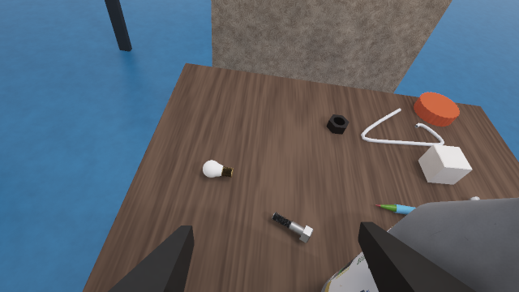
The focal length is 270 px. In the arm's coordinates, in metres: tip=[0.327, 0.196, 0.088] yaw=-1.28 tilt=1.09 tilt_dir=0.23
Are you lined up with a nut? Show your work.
Nut: at (339, 121)
Spot straight below the gripper: (252, 288)
Error right in the image ~ 0.128 m
Error up in the image ~ 0.221 m
Image right, in the arm's axes = (cos(yaw), sin(yaw)) = (cos(-1.28), sin(-1.28)) = (0.287, -0.958)
Image up, in the arm's axes = (-sin(yaw), cos(yaw)) = (0.958, 0.287)
Move = error right * image right + error up * image up = 0.128 * (0.287, -0.958) + 0.221 * (0.958, 0.287) = (0.248, -0.059) m
Goal = tip + move = (0.327, 0.196) + (0.248, -0.059) = (0.575, 0.137) m
Distance to move = sqrt(0.248**2 + (-0.059)**2) = 0.255 m
Lined up (within 0.02 m)? 0.255 >= 0.02, so no
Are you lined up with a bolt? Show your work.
Bolt: at (294, 227)
Spot straight below the gripper: (252, 288)
Error right in the image ~ 0.042 m
Error up in the image ~ 0.054 m
Image right, in the arm's axes = (cos(yaw), sin(yaw)) = (cos(-1.28), sin(-1.28)) = (0.287, -0.958)
Image up, in the arm's axes = (-sin(yaw), cos(yaw)) = (0.958, 0.287)
Move = error right * image right + error up * image up = 0.042 * (0.287, -0.958) + 0.054 * (0.958, 0.287) = (0.064, -0.025) m
Goal = tip + move = (0.327, 0.196) + (0.064, -0.025) = (0.391, 0.171) m
Distance to move = sqrt(0.064**2 + (-0.025)**2) = 0.069 m
Lined up (within 0.02 m)? 0.069 >= 0.02, so no
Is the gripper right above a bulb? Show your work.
Bulb: at (216, 169)
Spot straight below the gripper: (252, 288)
Error right in the image ~ -0.042 m
Error up in the image ~ 0.117 m
Image right, in the arm's axes = (cos(yaw), sin(yaw)) = (cos(-1.28), sin(-1.28)) = (0.287, -0.958)
Image up, in the arm's axes = (-sin(yaw), cos(yaw)) = (0.958, 0.287)
Move = error right * image right + error up * image up = -0.042 * (0.287, -0.958) + 0.117 * (0.958, 0.287) = (0.100, 0.074) m
Goal = tip + move = (0.327, 0.196) + (0.100, 0.074) = (0.427, 0.270) m
Distance to move = sqrt(0.100**2 + 0.074**2) = 0.124 m
Lined up (within 0.02 m)? 0.124 >= 0.02, so no
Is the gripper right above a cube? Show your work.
Cube: at (444, 165)
Spot straight below the gripper: (252, 288)
Error right in the image ~ 0.229 m
Error up in the image ~ 0.128 m
Image right, in the arm's axes = (cos(yaw), sin(yaw)) = (cos(-1.28), sin(-1.28)) = (0.287, -0.958)
Image up, in the arm's axes = (-sin(yaw), cos(yaw)) = (0.958, 0.287)
Move = error right * image right + error up * image up = 0.229 * (0.287, -0.958) + 0.128 * (0.958, 0.287) = (0.188, -0.183) m
Goal = tip + move = (0.327, 0.196) + (0.188, -0.183) = (0.515, 0.013) m
Distance to move = sqrt(0.188**2 + (-0.183)**2) = 0.262 m
Lined up (within 0.02 m)? 0.262 >= 0.02, so no
